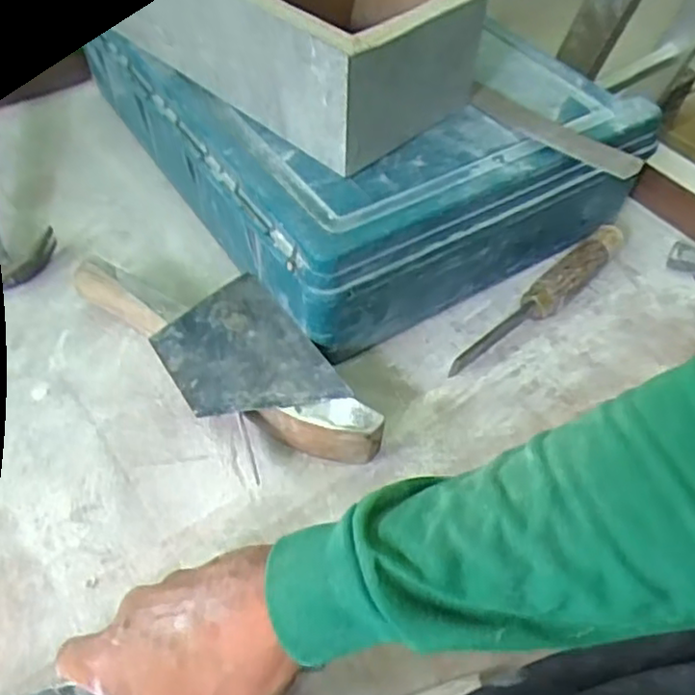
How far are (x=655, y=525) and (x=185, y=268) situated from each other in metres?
0.442

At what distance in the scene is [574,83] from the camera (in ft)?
1.909

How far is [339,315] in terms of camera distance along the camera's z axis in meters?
0.484

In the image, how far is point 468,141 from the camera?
525 millimetres

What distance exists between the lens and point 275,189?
1.604ft

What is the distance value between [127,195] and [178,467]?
302 millimetres

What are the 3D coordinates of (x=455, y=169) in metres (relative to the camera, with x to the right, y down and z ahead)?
(0.078, -0.128, 0.508)

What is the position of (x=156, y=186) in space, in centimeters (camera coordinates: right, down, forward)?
(-18.2, -15.4, 67.3)

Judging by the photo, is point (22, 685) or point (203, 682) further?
point (22, 685)

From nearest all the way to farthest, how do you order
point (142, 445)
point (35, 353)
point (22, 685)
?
point (22, 685) < point (142, 445) < point (35, 353)

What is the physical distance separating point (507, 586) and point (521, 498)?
3.6cm

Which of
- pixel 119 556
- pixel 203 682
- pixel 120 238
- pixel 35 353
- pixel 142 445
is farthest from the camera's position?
pixel 120 238

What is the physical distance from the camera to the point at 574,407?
51.9 cm

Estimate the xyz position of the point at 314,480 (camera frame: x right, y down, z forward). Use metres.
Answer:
(-0.022, 0.090, 0.476)

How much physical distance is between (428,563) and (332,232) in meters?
0.241

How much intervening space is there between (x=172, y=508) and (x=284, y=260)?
0.179 m

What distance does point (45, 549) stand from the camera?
0.444 meters

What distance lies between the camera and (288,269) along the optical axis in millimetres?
474

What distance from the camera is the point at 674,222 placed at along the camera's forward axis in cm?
63.6

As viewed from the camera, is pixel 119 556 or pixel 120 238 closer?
pixel 119 556

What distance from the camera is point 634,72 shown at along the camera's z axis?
1.181m

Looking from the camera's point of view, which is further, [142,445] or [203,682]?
[142,445]

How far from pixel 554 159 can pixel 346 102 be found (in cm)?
16.4
